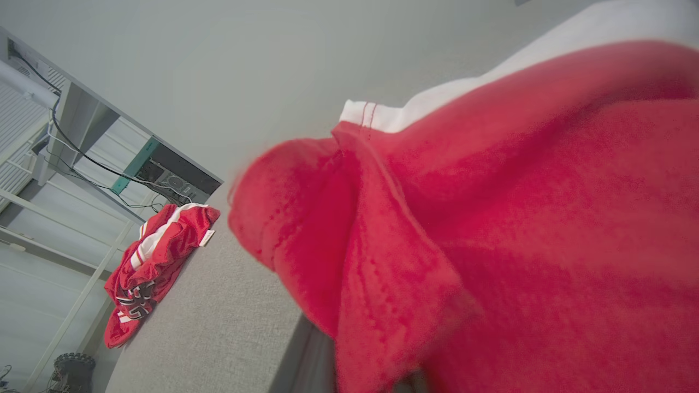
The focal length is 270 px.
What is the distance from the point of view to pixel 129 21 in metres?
0.55

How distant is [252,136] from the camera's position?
0.77m

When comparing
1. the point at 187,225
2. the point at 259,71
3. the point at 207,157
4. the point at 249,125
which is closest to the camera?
the point at 187,225

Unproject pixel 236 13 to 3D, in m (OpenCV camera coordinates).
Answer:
(-0.221, -0.398, 0.513)

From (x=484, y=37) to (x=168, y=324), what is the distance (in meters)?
0.43

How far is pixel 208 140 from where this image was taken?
807 millimetres

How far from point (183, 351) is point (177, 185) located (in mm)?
1325

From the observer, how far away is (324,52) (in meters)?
0.55

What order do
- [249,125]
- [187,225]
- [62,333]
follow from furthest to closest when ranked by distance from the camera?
[62,333] > [249,125] > [187,225]

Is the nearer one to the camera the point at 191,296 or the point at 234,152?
the point at 191,296

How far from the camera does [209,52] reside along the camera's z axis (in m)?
0.58

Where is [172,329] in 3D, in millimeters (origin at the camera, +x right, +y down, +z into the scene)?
(-194, 123, 291)

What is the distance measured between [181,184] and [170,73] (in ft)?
2.72

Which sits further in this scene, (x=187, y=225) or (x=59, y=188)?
(x=59, y=188)

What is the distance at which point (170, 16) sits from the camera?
53.3cm

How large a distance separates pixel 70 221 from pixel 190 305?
212.9 cm

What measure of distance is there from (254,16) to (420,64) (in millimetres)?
426

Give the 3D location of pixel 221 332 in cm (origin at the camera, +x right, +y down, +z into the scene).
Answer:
(-10.4, 9.4, 21.8)

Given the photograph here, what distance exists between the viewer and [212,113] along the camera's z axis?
0.72 metres

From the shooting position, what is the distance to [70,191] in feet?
5.50

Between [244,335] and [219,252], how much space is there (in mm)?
142

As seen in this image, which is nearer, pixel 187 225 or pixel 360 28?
pixel 187 225

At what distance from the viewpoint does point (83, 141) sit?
1012mm
